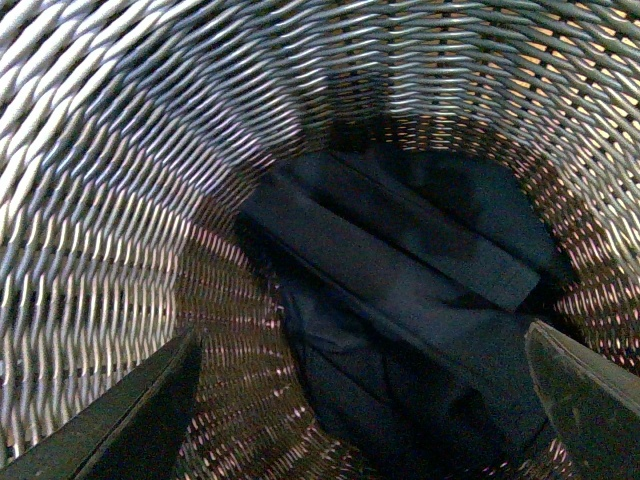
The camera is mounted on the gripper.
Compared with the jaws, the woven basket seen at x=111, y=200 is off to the left.
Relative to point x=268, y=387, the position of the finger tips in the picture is higher.
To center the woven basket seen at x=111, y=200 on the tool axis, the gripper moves 5.7 in to the left and 1.4 in down.
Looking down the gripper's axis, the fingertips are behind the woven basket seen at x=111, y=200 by 6.5 in.
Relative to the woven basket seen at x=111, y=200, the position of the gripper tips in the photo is lower.
